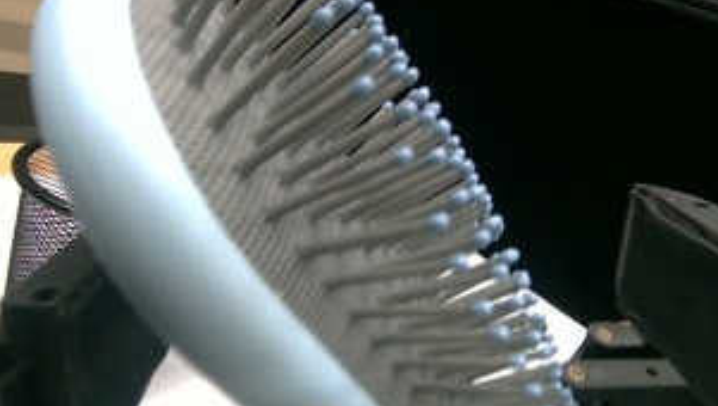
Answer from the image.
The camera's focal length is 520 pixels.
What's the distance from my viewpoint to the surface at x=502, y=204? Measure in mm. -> 1341
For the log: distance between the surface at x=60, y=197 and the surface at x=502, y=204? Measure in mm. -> 1230
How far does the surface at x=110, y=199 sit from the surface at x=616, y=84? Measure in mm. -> 1250
